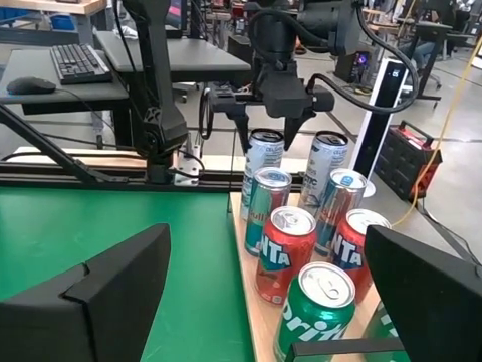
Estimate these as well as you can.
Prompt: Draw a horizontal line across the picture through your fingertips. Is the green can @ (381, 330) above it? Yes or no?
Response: no

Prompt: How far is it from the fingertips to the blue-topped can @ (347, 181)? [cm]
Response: 38.0cm

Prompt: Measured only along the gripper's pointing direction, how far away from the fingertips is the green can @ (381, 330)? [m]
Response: 0.167m

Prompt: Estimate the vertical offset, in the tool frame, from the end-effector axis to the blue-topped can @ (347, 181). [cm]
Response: 10.6cm down

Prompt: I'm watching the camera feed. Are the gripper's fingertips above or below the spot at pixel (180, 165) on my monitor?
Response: below

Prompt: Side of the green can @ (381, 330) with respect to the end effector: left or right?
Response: right

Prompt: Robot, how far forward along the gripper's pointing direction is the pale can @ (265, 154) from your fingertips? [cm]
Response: 38.9cm

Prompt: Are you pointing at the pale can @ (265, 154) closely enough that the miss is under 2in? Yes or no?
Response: no

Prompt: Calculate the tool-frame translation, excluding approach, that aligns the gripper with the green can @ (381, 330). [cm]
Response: 13.9cm right; 21.1cm down

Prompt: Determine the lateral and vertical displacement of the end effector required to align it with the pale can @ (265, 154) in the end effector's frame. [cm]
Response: 2.9cm right; 8.1cm down

